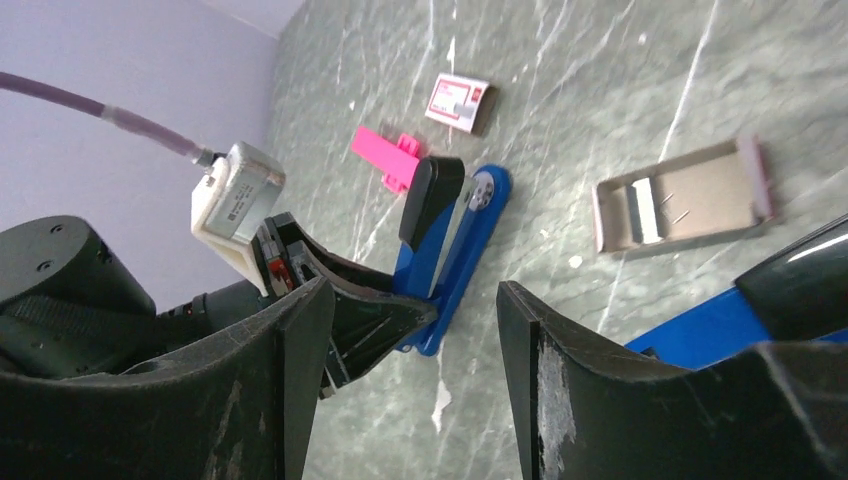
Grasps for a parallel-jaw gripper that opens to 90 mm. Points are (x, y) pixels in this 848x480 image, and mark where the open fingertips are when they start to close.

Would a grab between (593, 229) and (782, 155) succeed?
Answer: Yes

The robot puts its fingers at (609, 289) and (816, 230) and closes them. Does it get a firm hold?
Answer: No

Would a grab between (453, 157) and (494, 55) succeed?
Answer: Yes

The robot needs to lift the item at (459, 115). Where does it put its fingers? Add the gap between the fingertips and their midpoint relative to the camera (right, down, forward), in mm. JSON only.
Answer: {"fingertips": [[449, 139], [476, 68]], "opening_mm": 59, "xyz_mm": [25, -108, 352]}

